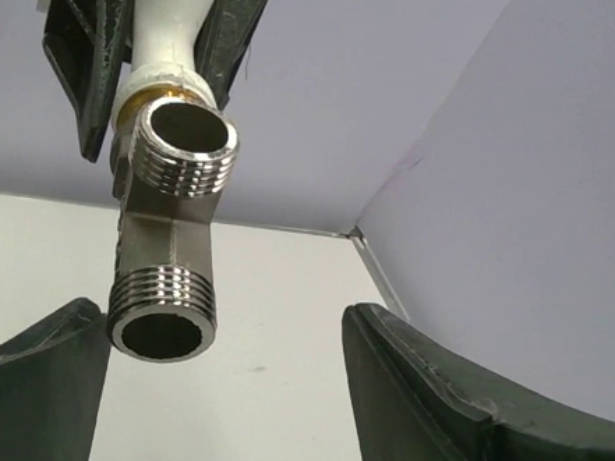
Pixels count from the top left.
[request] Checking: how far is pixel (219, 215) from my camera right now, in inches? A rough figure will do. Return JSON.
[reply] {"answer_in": 38}
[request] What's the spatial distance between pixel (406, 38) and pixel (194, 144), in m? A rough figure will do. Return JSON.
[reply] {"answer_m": 0.79}
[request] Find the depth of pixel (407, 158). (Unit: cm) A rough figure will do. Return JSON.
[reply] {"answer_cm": 102}
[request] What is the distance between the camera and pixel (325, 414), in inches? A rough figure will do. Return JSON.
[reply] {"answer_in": 29}
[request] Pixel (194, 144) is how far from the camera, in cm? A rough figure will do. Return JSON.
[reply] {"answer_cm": 12}
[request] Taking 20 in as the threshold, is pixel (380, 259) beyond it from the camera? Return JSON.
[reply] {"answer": true}
